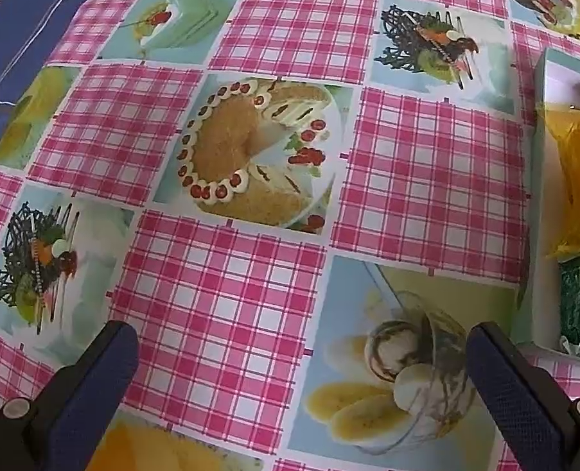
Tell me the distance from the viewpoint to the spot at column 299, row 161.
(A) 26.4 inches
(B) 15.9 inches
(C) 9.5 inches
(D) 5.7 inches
(C)
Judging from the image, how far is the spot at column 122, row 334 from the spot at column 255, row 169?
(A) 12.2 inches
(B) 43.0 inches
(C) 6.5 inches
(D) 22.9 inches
(C)
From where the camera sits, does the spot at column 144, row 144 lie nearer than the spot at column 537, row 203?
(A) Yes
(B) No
(B)
